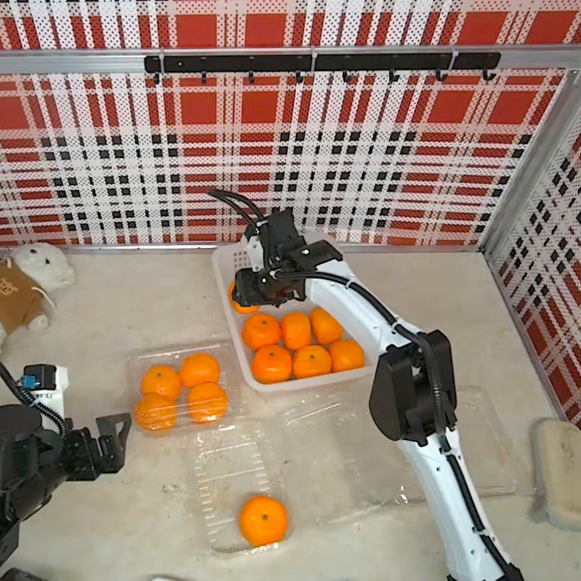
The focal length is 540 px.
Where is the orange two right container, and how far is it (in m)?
(271, 364), 0.975 m
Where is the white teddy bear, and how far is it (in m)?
(0, 294), 1.052 m
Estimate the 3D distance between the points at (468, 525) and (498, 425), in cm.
34.9
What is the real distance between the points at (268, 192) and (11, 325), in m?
0.609
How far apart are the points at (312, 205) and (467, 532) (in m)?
0.760
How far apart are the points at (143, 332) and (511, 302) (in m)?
0.812
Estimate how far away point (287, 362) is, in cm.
97.7
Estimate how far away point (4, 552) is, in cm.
51.0
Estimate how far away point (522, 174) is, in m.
1.097
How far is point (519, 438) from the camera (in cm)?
94.2
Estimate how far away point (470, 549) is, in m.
0.654
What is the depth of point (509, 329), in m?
1.088
